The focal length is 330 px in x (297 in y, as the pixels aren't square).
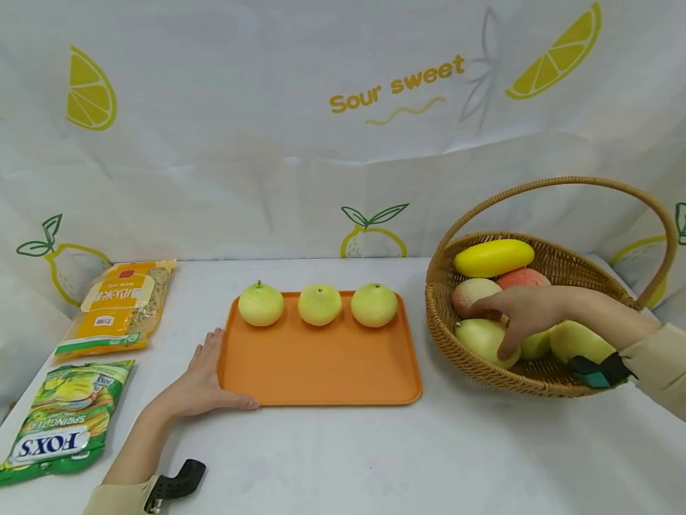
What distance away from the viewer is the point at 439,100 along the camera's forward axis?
1.450ft

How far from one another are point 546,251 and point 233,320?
527mm

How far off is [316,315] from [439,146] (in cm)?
33.4

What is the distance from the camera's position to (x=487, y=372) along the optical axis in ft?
1.301

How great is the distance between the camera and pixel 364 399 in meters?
0.471

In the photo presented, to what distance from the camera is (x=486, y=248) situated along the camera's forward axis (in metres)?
0.545

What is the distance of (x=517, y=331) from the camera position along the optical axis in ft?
1.340

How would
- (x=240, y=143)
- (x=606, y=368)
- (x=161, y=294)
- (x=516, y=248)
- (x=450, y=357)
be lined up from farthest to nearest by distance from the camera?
(x=161, y=294)
(x=516, y=248)
(x=240, y=143)
(x=450, y=357)
(x=606, y=368)

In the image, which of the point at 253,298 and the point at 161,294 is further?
the point at 161,294

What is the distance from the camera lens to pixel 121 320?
535 mm

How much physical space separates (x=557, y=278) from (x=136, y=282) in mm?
721

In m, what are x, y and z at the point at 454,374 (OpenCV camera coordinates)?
(0.163, 0.191, 0.507)

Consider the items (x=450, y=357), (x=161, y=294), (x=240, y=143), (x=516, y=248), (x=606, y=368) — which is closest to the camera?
(x=606, y=368)

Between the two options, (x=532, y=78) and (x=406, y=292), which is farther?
(x=406, y=292)

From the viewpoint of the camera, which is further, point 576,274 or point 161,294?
point 161,294

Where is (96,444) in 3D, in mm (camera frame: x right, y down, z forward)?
(-311, 262, 400)

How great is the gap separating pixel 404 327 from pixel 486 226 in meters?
0.279

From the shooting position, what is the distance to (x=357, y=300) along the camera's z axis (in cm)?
53.3

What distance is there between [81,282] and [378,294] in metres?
0.575

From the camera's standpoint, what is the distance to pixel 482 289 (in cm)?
52.7

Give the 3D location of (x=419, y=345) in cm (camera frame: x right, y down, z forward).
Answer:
(12.0, 15.4, 53.5)

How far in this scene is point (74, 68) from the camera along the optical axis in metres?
0.385

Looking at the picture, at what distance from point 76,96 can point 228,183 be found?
0.226m
